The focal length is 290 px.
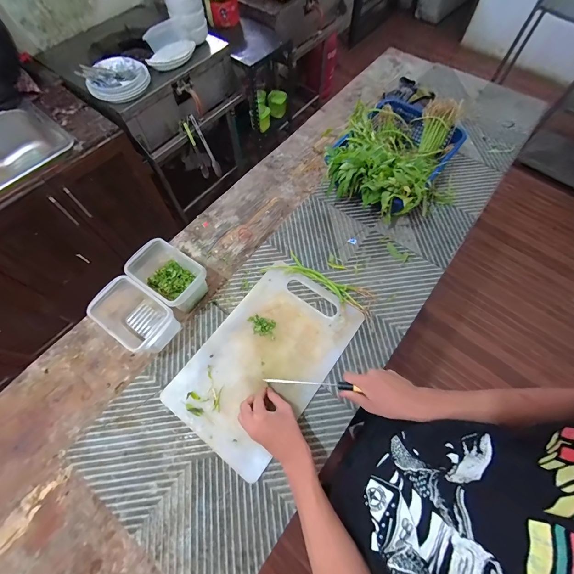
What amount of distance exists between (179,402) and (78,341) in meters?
0.28

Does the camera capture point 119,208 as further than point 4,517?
Yes

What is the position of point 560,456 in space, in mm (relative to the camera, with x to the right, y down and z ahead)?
(247, 153, 262)

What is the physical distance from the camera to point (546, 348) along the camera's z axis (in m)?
1.64

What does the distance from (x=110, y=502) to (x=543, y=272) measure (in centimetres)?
240.2

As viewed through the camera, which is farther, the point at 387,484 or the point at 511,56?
the point at 511,56

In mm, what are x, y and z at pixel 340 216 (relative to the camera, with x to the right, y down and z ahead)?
(140, -188, 766)

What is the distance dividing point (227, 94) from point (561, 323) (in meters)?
2.25

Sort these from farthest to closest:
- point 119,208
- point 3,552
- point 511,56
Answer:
point 511,56 > point 119,208 > point 3,552

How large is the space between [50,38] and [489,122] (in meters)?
1.76

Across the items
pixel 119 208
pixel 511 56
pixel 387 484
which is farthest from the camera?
pixel 511 56

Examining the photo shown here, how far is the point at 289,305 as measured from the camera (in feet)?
2.18

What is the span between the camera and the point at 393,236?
2.416 feet

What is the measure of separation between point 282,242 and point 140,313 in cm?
37.7

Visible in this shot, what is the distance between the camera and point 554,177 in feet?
6.82

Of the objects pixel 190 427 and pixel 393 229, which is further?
pixel 393 229

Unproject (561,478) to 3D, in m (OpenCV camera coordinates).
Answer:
(0.231, 0.161, 0.244)

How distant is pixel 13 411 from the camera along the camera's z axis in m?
0.59

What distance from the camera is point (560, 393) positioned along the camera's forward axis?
398 millimetres

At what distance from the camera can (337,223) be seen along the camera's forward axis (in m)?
0.76

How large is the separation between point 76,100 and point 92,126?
0.495 ft

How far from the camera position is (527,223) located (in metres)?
1.94

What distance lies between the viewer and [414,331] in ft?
5.07
